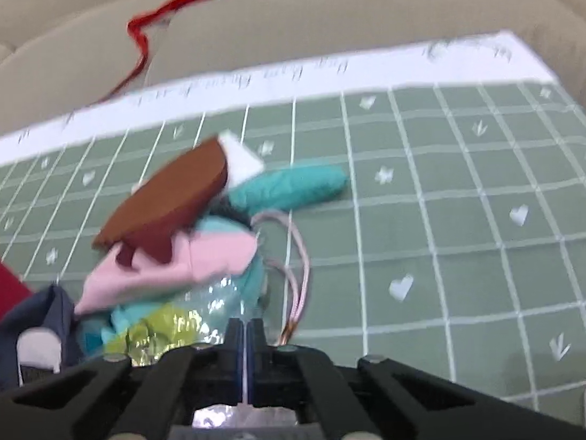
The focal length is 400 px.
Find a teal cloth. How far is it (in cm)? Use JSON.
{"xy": [304, 185], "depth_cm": 26.8}
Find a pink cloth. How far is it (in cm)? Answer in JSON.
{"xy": [203, 257], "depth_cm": 21.1}
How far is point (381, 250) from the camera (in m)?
0.238
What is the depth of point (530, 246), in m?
0.206
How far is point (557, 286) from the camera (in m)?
0.183
